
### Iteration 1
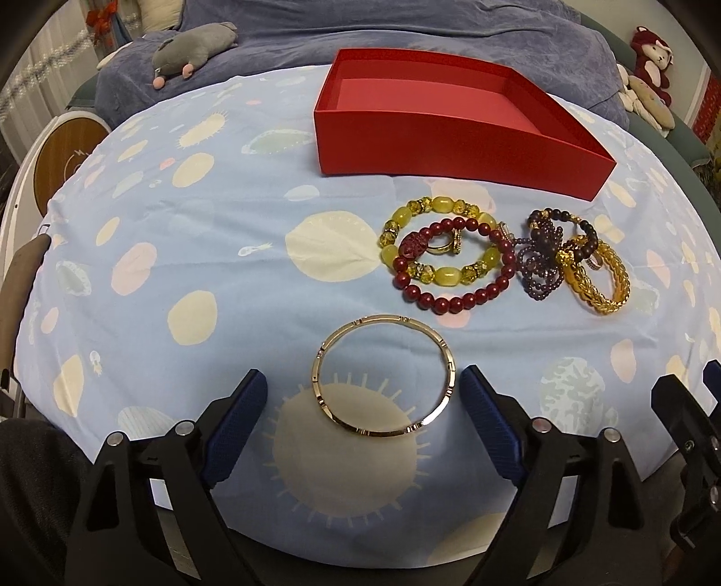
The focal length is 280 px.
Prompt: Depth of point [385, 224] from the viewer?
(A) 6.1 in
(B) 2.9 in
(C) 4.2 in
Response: (A)


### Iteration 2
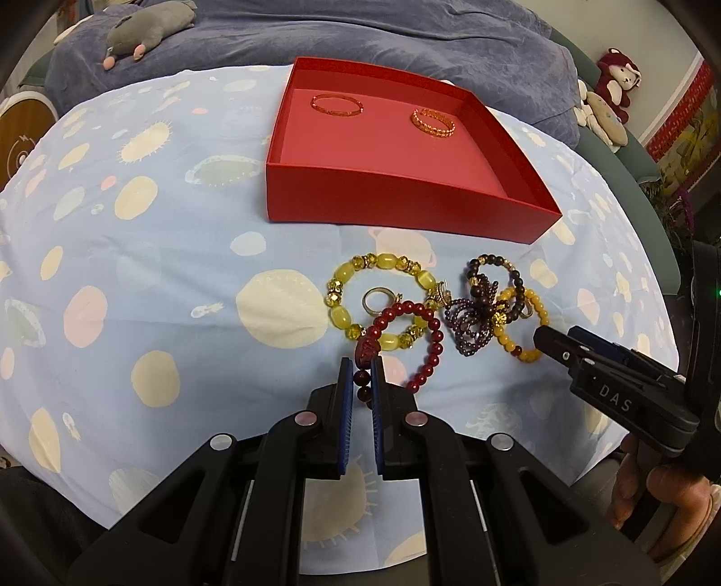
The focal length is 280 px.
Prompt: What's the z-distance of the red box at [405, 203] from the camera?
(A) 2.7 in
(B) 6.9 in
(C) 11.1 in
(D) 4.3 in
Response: (B)

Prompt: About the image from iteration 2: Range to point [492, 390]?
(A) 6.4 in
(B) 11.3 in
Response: (A)

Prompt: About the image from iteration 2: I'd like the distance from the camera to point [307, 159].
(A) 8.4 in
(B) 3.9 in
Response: (A)


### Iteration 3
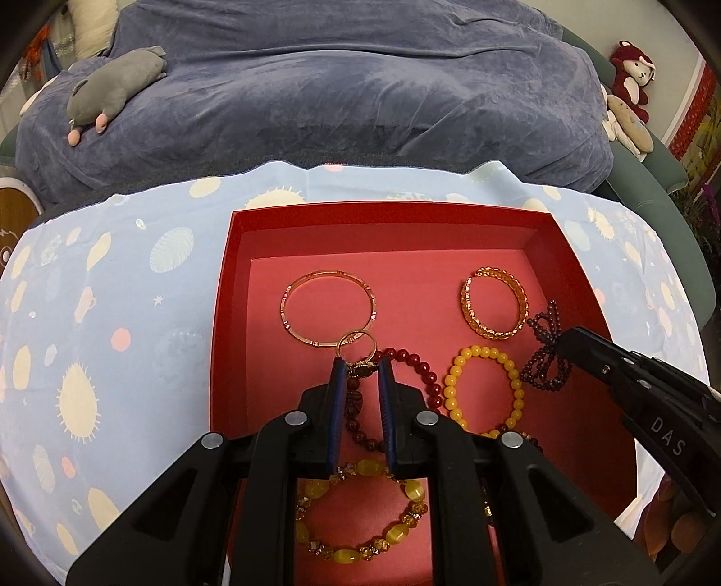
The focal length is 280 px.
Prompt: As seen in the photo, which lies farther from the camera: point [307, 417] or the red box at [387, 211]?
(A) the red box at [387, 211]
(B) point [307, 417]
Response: (A)

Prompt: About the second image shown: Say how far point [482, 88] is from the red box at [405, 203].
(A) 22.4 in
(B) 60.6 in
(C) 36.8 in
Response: (C)

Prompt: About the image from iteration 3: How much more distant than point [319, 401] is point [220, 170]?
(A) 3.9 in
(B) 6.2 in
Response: (B)


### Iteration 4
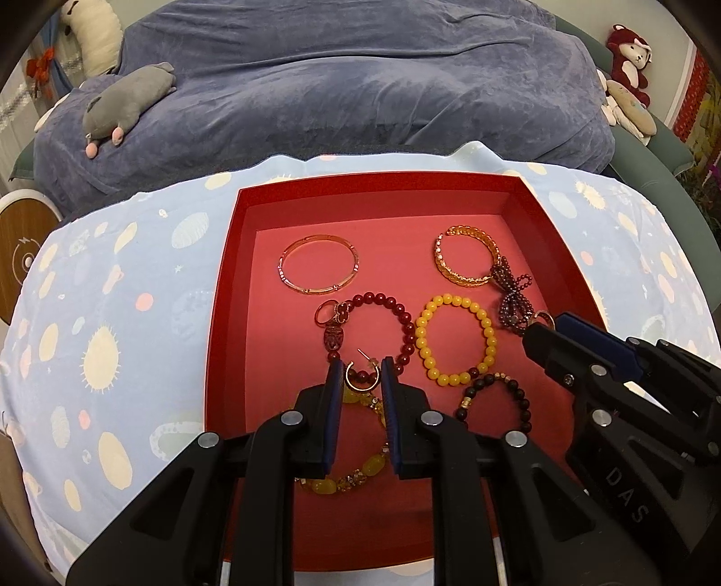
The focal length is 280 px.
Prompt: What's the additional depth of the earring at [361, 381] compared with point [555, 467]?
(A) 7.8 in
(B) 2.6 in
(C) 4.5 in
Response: (C)

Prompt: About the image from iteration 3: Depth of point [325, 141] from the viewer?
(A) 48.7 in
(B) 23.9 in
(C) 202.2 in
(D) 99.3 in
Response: (B)

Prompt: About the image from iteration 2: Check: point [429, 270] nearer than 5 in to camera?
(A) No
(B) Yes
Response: (A)

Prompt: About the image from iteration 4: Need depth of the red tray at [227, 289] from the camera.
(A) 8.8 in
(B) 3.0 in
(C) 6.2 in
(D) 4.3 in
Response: (C)

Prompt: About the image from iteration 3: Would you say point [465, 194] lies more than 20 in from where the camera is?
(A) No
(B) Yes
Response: (A)

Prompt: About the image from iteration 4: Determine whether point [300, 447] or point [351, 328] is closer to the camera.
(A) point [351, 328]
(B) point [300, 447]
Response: (B)

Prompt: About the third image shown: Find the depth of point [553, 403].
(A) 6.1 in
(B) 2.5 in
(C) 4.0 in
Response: (A)

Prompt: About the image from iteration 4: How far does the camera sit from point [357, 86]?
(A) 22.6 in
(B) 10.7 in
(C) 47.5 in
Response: (A)

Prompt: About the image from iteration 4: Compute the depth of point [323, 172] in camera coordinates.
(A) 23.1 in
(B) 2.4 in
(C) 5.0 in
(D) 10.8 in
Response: (D)

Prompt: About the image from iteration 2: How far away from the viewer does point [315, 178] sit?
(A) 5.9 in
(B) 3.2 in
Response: (A)

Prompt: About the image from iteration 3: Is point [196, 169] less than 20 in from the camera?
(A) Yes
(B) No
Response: (A)

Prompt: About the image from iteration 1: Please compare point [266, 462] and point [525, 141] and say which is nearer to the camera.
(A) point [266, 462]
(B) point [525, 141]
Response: (A)

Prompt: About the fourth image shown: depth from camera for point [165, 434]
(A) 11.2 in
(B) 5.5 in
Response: (B)

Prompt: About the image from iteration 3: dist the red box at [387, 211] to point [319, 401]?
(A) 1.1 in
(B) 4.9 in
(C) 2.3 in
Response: (B)

